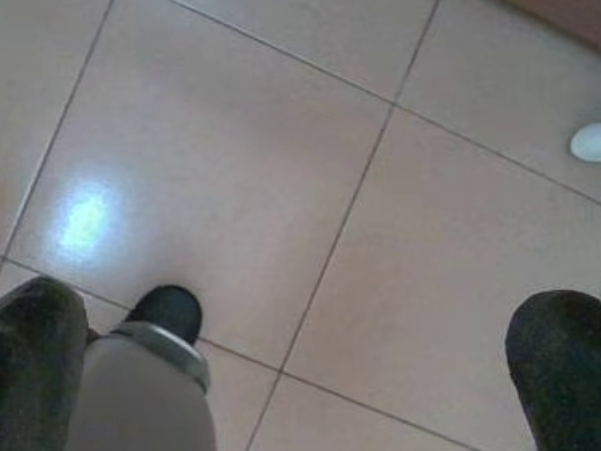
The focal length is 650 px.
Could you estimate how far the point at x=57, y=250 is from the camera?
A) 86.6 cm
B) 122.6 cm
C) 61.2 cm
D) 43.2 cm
C

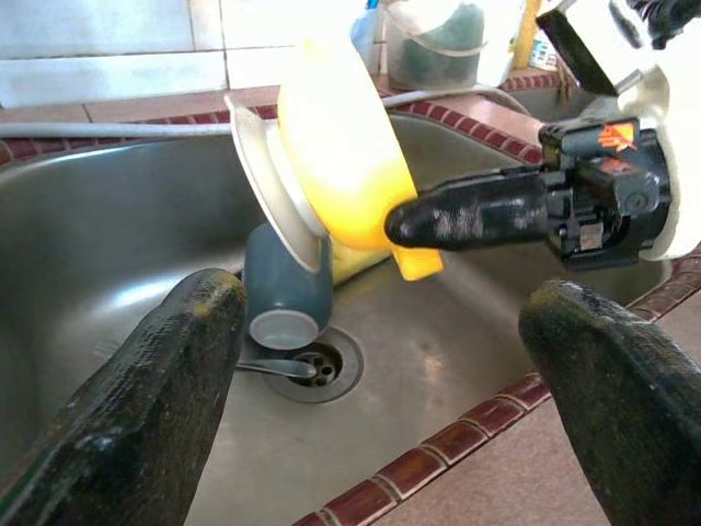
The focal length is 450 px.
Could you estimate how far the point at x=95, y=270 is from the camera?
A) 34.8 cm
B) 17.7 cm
A

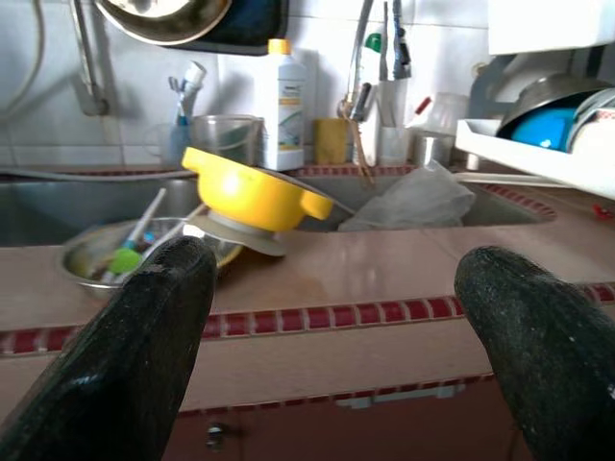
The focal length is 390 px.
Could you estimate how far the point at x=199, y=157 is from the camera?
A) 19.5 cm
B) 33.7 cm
B

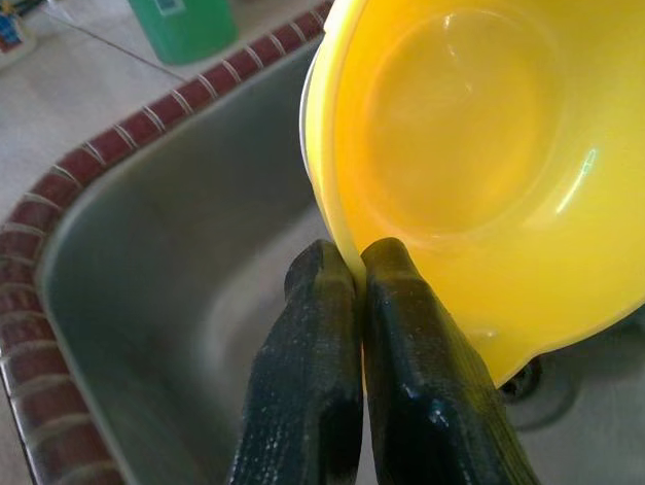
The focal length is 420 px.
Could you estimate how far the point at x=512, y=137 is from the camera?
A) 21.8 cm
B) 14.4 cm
B

